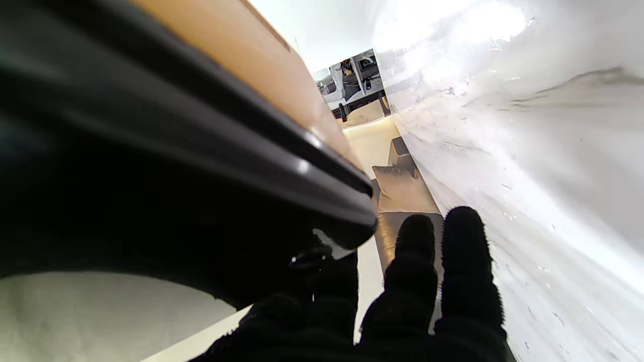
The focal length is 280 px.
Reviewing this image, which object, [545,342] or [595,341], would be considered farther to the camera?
[545,342]

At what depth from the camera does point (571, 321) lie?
217mm

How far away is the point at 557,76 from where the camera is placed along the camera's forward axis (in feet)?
0.474

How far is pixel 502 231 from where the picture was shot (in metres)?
0.301

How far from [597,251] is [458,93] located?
0.623ft

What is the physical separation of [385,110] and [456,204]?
0.686 metres

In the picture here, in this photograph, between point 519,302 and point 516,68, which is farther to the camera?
point 519,302

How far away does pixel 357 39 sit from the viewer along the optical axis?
1.100 meters

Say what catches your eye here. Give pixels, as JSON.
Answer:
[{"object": "box", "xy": [236, 55]}]

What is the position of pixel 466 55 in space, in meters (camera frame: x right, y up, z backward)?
(0.130, 0.115, -0.241)

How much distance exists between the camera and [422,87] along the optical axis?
1.371 ft

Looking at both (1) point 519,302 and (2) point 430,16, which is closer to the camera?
(2) point 430,16

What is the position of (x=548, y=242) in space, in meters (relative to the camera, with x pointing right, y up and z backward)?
(0.178, -0.044, -0.211)

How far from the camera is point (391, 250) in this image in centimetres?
65.3

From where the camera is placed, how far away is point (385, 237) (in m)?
0.685

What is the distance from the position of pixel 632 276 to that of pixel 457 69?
209mm

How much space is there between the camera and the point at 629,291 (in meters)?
0.144

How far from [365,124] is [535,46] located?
913 millimetres
